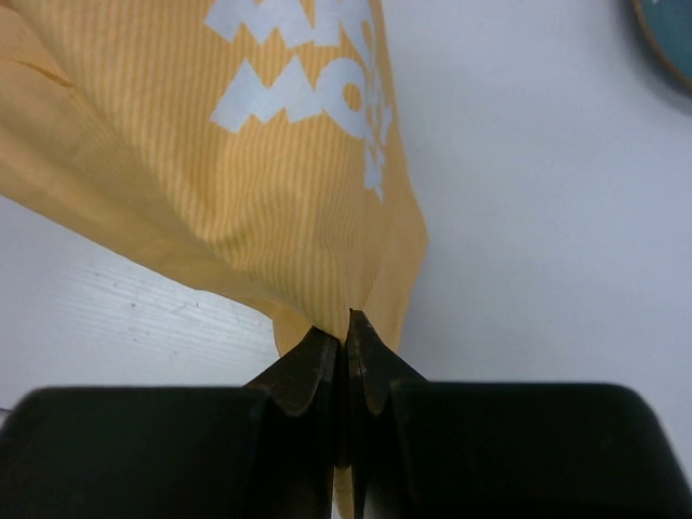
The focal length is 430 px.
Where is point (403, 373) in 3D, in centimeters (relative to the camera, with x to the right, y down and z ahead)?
(1.3, 2.4, 8.7)

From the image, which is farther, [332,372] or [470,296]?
[470,296]

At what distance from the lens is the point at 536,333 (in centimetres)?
34.2

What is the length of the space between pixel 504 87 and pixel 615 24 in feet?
0.34

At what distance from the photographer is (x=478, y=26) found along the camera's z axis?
1.047 feet

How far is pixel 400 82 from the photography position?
0.32 m

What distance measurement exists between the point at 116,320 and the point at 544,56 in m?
0.38

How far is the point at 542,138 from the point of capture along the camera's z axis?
329mm

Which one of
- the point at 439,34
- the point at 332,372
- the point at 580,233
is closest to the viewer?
the point at 332,372

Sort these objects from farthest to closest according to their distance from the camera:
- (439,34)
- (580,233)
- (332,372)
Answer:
1. (580,233)
2. (439,34)
3. (332,372)

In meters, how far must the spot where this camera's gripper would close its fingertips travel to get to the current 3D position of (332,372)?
0.06

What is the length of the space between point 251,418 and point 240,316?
301 mm

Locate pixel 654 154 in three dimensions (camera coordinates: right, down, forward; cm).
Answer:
(25.2, -8.4, 33.9)

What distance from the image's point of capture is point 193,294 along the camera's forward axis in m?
0.32

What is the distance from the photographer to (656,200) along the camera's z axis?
0.34m

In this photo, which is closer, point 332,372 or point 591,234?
point 332,372

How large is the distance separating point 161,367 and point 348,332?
0.842ft

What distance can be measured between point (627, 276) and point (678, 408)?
125mm

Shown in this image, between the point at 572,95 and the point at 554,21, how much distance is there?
5.8 centimetres

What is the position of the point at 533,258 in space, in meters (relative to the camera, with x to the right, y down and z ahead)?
(0.152, 0.001, 0.337)

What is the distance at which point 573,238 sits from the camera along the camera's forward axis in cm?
33.9

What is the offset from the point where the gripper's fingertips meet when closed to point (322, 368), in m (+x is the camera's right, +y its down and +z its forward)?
(-0.004, 0.003, -0.059)

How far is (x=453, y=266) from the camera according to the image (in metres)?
0.33

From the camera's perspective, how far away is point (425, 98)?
0.32 metres

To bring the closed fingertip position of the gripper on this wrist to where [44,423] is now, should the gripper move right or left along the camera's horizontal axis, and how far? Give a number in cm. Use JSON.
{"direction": "left", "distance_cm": 2.3}

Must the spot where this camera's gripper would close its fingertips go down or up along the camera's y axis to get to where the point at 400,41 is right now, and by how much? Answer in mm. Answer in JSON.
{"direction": "up", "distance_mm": 182}
